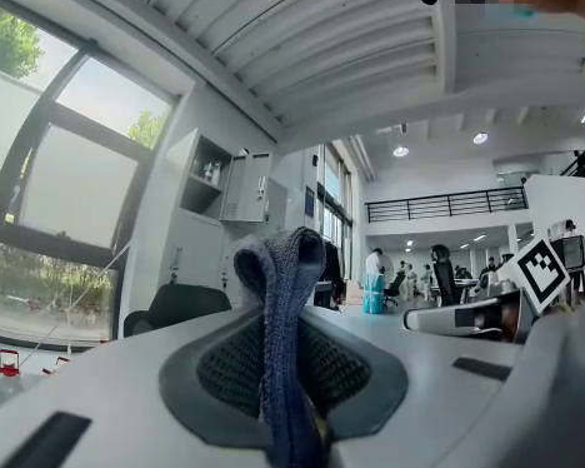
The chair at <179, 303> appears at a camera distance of 70.2 centimetres.
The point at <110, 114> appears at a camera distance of 93.2 centimetres.
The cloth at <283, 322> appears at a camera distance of 8.9 centimetres.
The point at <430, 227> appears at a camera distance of 636.8 centimetres.
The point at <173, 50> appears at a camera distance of 95.8 centimetres.
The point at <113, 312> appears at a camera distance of 99.4 centimetres.
